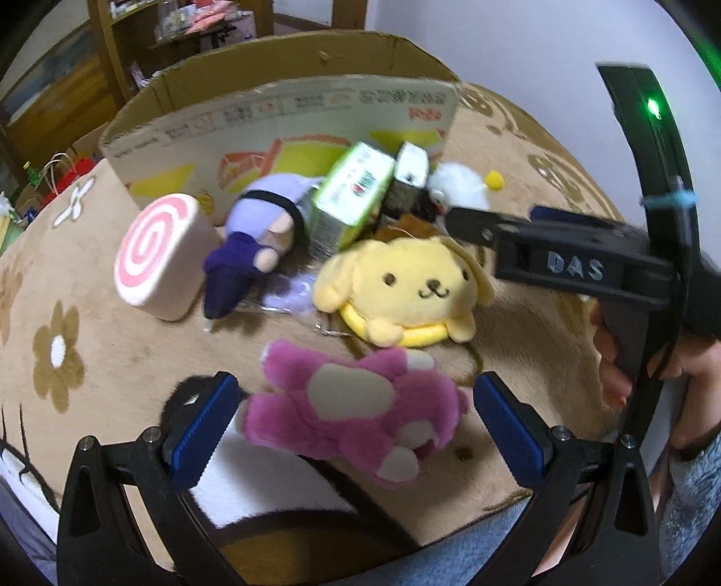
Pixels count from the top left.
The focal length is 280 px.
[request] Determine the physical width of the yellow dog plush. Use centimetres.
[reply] 6.5
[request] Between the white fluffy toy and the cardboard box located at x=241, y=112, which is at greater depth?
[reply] white fluffy toy
